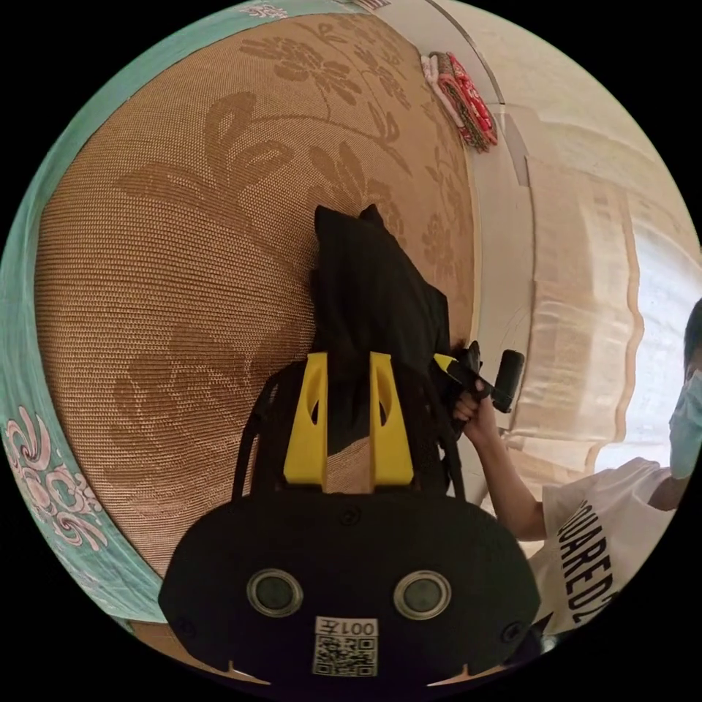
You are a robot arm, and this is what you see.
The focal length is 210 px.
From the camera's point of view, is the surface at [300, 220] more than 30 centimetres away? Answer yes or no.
no
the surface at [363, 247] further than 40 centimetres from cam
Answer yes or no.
no
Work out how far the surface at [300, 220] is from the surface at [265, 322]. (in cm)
10.0
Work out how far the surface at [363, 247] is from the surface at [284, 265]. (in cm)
7.1
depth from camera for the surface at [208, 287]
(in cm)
11.7
